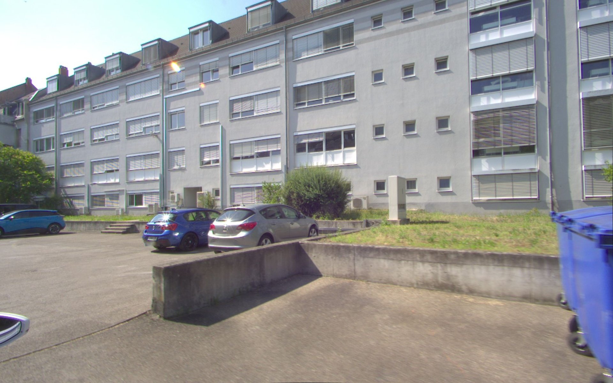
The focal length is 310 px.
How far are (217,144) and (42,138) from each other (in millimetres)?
24826

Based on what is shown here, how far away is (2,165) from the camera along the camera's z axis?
2822 centimetres

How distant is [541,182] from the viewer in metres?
14.5

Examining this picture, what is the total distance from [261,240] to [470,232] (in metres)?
5.49

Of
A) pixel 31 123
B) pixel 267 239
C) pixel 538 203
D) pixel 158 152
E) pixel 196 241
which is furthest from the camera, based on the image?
pixel 31 123

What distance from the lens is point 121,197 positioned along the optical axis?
2797 cm

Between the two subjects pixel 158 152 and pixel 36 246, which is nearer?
pixel 36 246

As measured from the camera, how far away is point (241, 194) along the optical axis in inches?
874

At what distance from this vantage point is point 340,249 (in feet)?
19.7

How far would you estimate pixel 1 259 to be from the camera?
9400 mm

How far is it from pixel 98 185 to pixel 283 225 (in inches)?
1093

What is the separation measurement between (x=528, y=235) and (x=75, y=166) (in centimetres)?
3730

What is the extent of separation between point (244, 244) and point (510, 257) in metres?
5.83

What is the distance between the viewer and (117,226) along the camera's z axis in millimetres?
18727

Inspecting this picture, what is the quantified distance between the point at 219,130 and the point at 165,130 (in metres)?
5.65

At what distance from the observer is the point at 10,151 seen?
97.7 ft

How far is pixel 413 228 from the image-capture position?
1005 cm

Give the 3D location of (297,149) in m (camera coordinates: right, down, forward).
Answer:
(-0.60, -3.02, 20.76)

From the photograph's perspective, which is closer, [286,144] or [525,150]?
[525,150]

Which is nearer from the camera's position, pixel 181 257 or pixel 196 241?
pixel 181 257

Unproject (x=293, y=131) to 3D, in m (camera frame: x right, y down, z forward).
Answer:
(-0.85, -4.08, 20.37)

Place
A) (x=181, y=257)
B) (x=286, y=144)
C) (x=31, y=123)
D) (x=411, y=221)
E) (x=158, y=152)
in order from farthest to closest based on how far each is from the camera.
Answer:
1. (x=31, y=123)
2. (x=158, y=152)
3. (x=286, y=144)
4. (x=411, y=221)
5. (x=181, y=257)

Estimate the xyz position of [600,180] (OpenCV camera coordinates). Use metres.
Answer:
(12.73, -0.69, 13.58)
